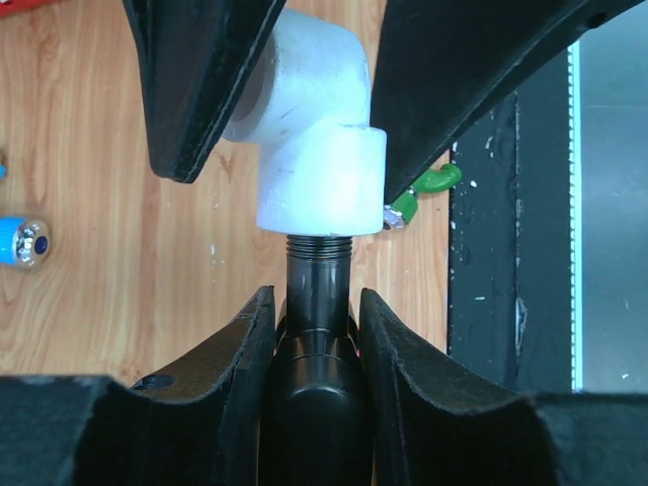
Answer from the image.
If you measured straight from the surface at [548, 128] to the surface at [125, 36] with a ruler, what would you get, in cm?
39.7 centimetres.

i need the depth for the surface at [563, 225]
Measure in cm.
41.2 centimetres.

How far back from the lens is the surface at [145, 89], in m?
0.094 metres.

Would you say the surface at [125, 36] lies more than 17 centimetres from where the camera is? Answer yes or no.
Yes.

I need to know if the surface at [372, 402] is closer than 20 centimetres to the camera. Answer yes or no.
Yes.

